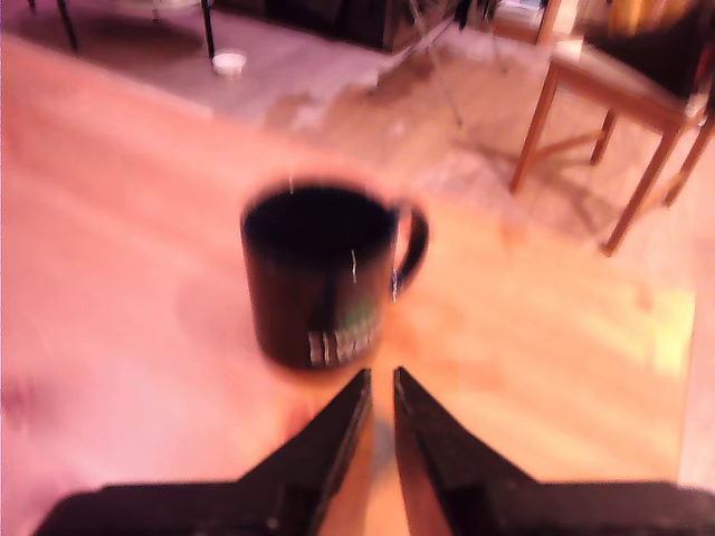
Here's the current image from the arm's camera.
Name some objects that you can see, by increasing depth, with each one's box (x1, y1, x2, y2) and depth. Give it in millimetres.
1. black mug: [241, 182, 428, 368], 232 mm
2. wooden chair: [509, 2, 715, 256], 1301 mm
3. white bowl: [212, 51, 247, 77], 2279 mm

